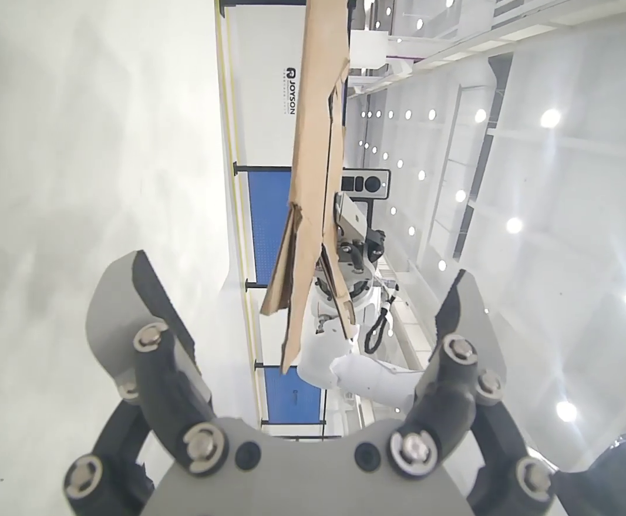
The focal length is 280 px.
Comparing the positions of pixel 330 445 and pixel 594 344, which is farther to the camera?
pixel 594 344

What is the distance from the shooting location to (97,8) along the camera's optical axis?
215 mm

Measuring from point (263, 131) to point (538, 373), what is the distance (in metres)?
4.642

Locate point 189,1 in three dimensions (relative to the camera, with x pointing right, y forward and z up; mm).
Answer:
(-183, 393, 382)

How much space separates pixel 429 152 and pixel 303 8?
4.244 metres

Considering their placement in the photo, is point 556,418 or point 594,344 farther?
point 556,418

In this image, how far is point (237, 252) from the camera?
3272 mm

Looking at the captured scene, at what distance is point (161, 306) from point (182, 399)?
33 mm

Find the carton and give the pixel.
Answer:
(313,167)

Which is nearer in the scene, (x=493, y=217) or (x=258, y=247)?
(x=258, y=247)

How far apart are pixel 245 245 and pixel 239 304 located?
0.727 metres

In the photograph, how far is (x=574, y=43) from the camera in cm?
304.4

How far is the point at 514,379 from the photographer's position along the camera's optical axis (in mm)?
4013

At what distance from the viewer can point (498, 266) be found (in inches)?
168.92

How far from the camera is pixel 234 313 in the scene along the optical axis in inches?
124.78

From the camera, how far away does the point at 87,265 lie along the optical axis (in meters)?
0.230

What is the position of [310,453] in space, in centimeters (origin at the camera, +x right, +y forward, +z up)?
(-0.1, 5.6, -4.0)

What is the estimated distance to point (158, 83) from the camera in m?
0.330
